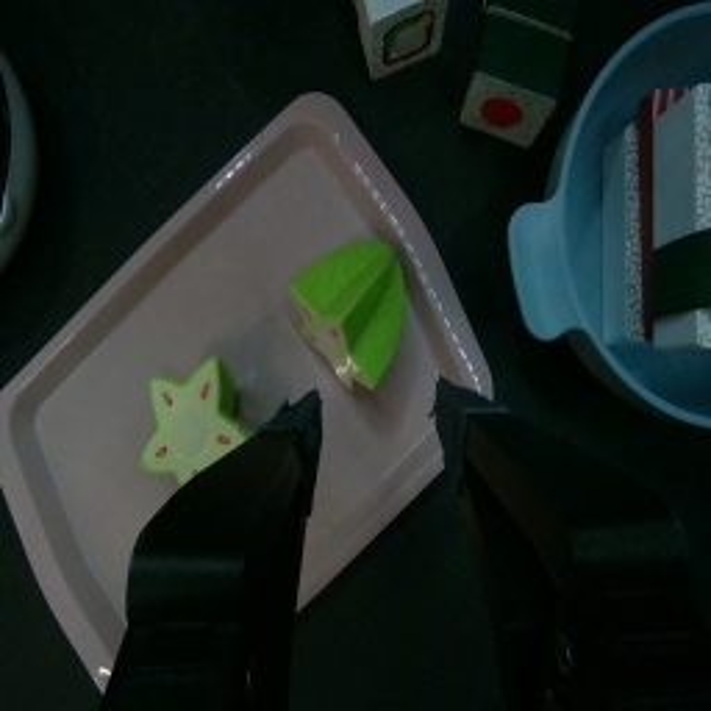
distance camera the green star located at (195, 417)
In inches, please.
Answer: 7.0
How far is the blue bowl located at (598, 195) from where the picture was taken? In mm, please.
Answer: 199
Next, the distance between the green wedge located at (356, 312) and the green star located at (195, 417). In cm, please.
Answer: 7.3
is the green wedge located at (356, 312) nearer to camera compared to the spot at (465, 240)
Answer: yep
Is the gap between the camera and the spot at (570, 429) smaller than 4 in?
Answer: nope
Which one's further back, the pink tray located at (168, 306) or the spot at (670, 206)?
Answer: pink tray located at (168, 306)
